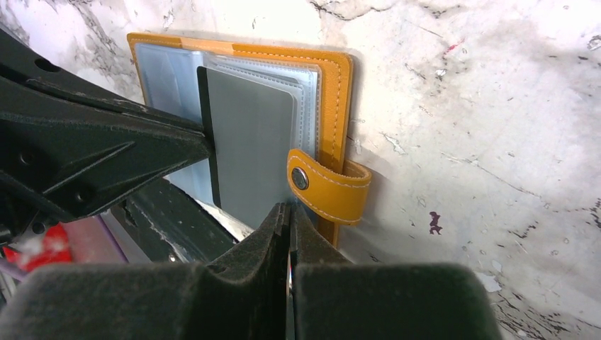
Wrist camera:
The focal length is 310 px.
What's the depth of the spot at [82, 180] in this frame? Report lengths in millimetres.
155 millimetres

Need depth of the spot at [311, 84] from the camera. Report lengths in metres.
0.120 metres

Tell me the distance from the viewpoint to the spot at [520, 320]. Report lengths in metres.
0.104 metres

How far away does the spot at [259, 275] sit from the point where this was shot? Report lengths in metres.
0.066 metres

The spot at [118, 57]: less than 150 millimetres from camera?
no

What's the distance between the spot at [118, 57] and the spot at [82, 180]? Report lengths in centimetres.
12.3 centimetres

